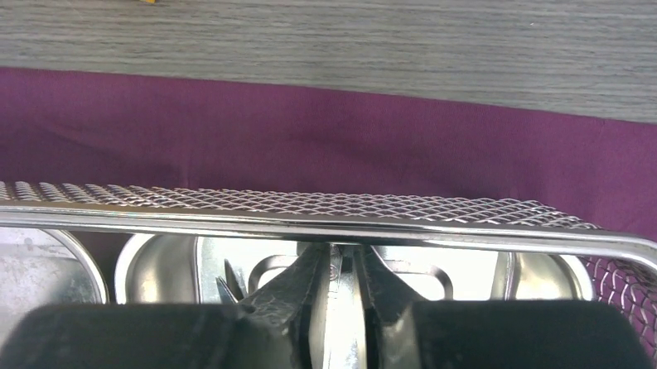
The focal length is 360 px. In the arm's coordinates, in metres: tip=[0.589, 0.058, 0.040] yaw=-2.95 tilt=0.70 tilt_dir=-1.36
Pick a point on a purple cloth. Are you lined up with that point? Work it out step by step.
Purple cloth: pixel (99, 128)
Where the gripper would land if lowered straight down: (340, 234)
Gap right in the picture ~ -0.108 m
Gap up in the picture ~ 0.049 m
Picture right, in the arm's axes = (cos(yaw), sin(yaw)) = (cos(-2.95), sin(-2.95)) = (-0.982, -0.190)
Picture up, in the arm's axes = (-sin(yaw), cos(yaw)) = (0.190, -0.982)
Move = gap right * picture right + gap up * picture up = -0.108 * (-0.982, -0.190) + 0.049 * (0.190, -0.982) = (0.115, -0.028) m
New position = tip + move = (0.589, 0.058) + (0.115, -0.028) = (0.704, 0.030) m
Length of the move = sqrt(0.115**2 + (-0.028)**2) = 0.118 m
Lined up (within 0.02 m)? 0.118 >= 0.02, so no
